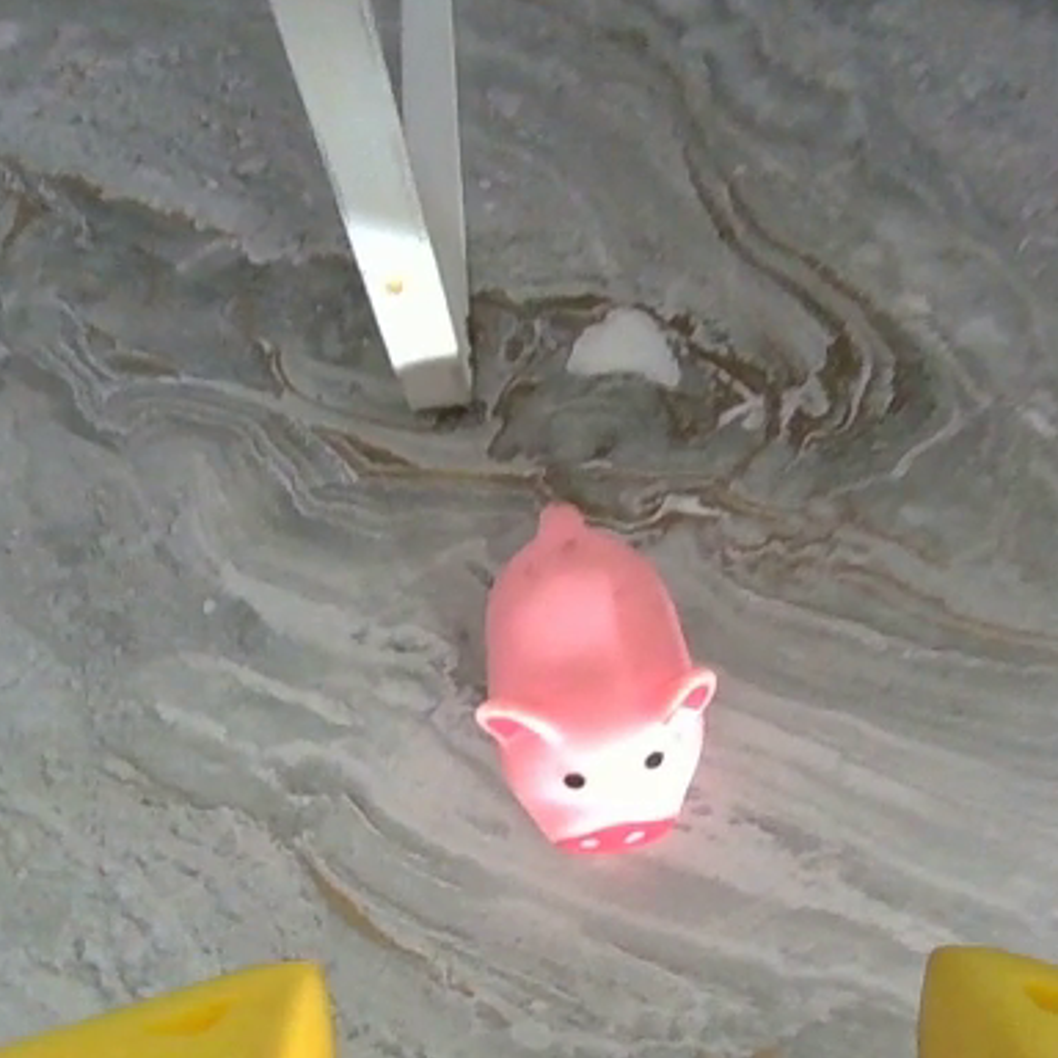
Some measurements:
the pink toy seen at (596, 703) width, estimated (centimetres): 3
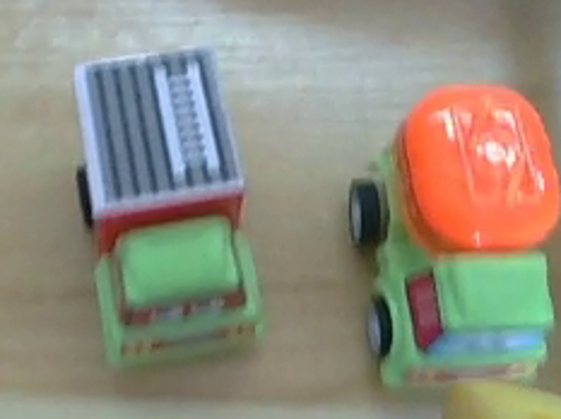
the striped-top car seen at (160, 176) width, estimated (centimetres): 3
